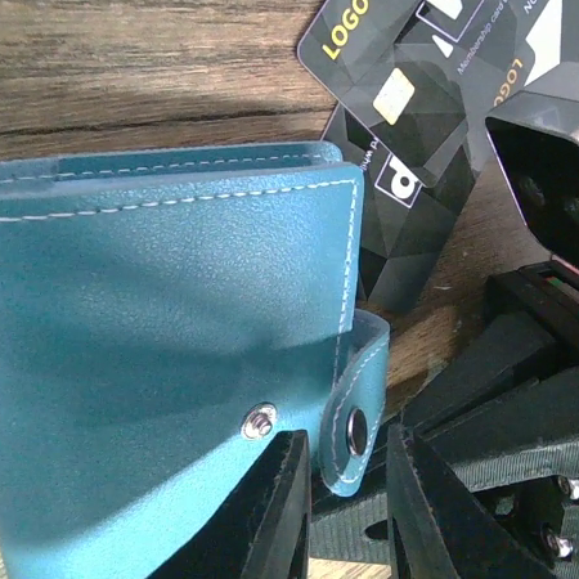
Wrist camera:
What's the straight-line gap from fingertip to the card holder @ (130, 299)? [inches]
~1.9 inches
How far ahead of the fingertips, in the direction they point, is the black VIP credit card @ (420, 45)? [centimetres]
~6.2 centimetres
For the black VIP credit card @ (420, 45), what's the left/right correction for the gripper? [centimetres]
right: 1.7 centimetres
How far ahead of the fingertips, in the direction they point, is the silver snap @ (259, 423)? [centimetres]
~1.0 centimetres
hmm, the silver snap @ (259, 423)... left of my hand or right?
left
